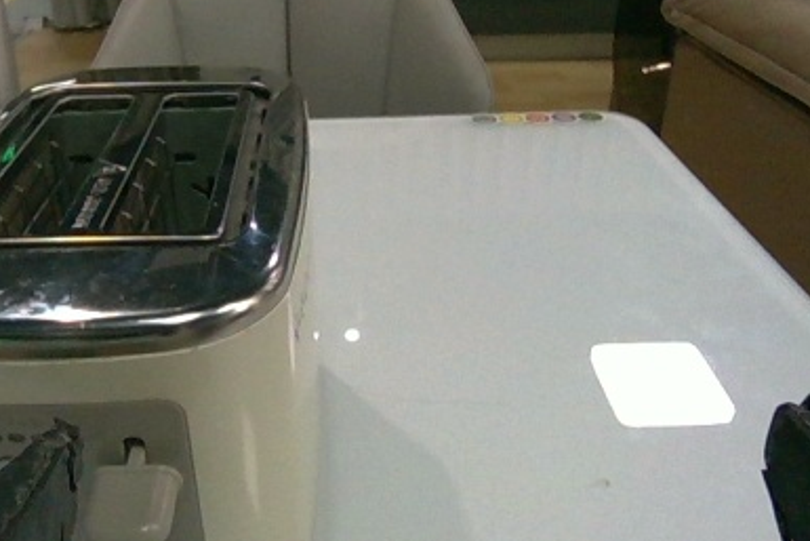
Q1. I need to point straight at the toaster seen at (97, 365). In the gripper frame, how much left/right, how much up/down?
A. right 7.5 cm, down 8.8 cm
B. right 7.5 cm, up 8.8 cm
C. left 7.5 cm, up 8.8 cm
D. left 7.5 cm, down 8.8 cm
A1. D

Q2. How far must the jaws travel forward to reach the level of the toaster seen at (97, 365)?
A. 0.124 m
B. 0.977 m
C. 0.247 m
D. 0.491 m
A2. A

